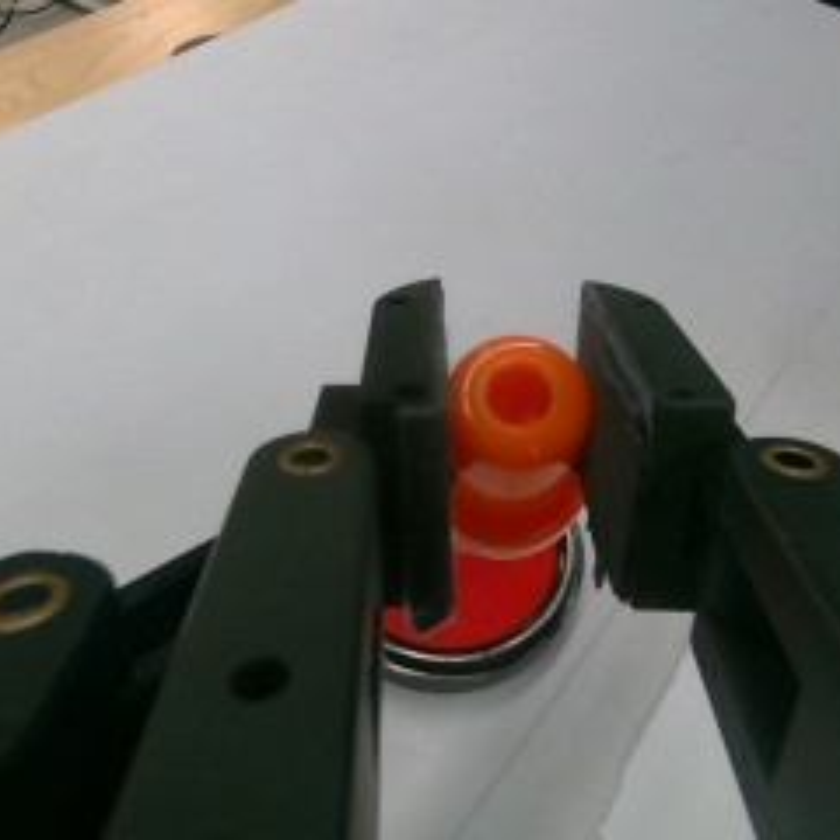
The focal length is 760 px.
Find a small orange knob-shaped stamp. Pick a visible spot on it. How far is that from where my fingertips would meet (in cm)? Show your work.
Where the fingertips would meet: at (492, 387), depth ≈ 10.8 cm
Small orange knob-shaped stamp: at (516, 383), depth ≈ 10.1 cm
Forward = object depth - fingertip depth = 10.1 - 10.8 = -0.7 cm
Right of the fingertips ≈ 0.3 cm
Down from the fingertips ≈ 0.0 cm
Distance = sqrt(forward^2 + right^2 + down^2) = sqrt((-0.7)^2 + 0.3^2 + 0.0^2) = 0.8 cm
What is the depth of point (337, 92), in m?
0.33
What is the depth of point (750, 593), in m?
0.07
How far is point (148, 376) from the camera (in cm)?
23.3
